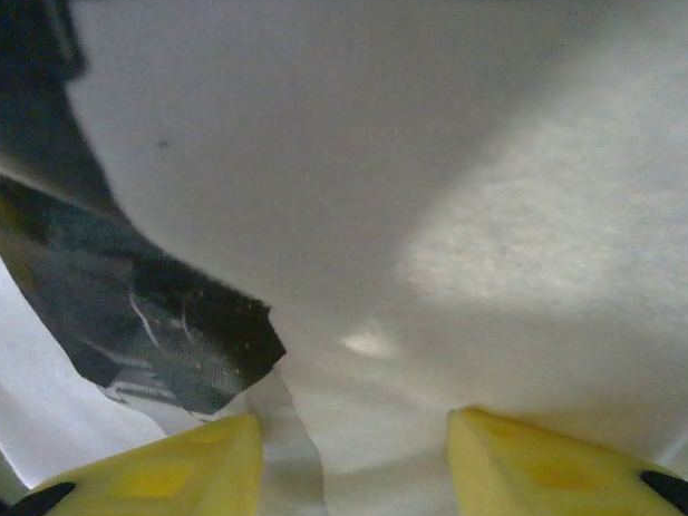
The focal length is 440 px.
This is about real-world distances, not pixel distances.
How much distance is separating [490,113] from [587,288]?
32mm

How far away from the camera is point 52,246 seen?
98 millimetres

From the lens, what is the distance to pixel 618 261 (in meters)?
0.07

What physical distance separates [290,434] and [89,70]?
8.7 centimetres

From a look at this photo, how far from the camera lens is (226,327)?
94 millimetres

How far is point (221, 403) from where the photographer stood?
106 mm

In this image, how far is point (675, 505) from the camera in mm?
55

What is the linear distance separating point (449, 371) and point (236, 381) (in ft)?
0.16

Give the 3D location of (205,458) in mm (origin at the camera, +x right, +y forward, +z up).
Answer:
(-23, 71, -33)

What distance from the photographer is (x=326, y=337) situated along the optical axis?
8.6 cm

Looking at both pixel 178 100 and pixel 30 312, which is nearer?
pixel 178 100

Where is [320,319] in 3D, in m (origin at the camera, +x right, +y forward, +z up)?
(-0.005, 0.086, -0.012)

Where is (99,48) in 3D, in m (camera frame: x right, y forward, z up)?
(-0.042, 0.075, 0.036)

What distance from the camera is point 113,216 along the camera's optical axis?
0.296 ft

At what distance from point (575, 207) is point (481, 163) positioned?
1.6cm

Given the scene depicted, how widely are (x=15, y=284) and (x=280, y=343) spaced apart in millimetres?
72

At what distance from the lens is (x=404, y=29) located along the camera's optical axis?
0.06m

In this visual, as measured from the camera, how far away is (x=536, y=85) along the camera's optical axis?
0.06 metres

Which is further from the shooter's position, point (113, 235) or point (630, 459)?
point (113, 235)

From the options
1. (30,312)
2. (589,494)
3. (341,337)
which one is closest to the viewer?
(589,494)

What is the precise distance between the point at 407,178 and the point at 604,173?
2.8 centimetres

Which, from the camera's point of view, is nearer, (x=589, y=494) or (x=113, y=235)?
(x=589, y=494)

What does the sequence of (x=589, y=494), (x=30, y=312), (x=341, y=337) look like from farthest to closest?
(x=30, y=312), (x=341, y=337), (x=589, y=494)
